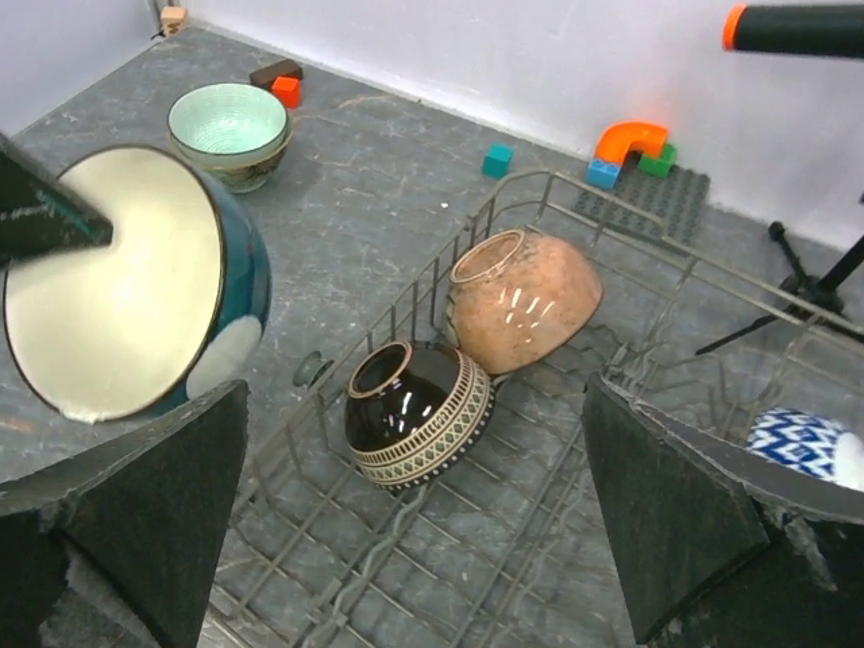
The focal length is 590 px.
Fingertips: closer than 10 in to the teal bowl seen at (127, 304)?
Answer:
yes
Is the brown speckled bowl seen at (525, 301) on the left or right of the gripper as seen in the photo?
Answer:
Right, that's it.
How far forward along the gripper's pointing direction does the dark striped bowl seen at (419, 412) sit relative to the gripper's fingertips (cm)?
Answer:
About 10.6 cm.
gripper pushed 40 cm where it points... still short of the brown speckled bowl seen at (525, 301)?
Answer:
no
